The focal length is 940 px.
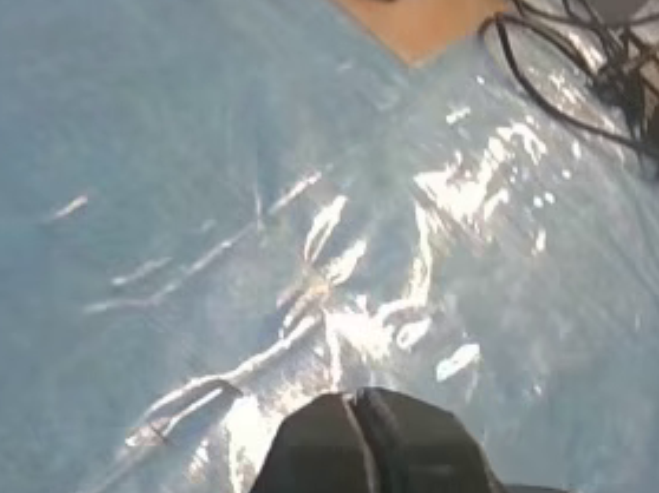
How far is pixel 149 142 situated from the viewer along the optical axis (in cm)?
34.1

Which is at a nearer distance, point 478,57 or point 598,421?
point 598,421

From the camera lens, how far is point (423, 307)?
0.380 metres

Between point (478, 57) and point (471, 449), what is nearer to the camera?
point (471, 449)

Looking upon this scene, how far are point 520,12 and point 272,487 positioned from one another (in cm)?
80.0

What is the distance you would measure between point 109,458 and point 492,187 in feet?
1.137

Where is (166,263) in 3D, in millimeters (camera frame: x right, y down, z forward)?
(-52, 5, 294)

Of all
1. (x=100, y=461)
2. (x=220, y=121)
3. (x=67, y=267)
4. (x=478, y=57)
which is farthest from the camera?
(x=478, y=57)

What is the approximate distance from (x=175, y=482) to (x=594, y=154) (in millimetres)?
548

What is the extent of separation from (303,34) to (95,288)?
11.10 inches

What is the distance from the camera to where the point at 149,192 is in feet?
1.041

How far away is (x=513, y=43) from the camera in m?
0.756

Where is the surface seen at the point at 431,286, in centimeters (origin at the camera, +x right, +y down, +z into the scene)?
(4.2, 1.7, 39.8)

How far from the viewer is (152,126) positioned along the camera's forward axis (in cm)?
34.9

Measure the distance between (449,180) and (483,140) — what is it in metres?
0.091

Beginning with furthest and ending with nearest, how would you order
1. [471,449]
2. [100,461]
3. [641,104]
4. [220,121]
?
[641,104]
[220,121]
[100,461]
[471,449]

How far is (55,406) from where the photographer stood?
222 mm

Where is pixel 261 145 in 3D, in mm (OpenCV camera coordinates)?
(-29, -41, 394)

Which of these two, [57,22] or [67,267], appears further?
[57,22]

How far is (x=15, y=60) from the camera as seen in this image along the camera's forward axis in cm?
32.3

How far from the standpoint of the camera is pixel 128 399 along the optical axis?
0.241 metres

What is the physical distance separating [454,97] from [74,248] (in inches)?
14.66

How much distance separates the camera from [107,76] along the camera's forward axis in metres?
0.354
